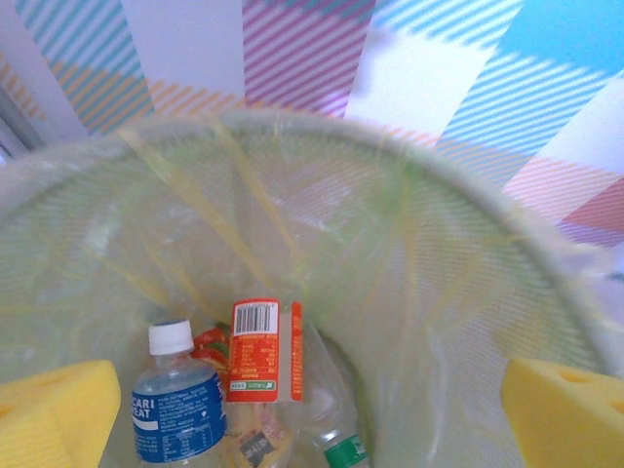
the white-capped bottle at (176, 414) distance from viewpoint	10.1 inches.
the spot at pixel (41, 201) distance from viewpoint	5.7 inches.
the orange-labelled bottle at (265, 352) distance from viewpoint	11.1 inches.
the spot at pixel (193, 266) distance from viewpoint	10.0 inches.
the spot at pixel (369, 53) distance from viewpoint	10.9 inches.
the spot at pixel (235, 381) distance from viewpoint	11.0 inches.
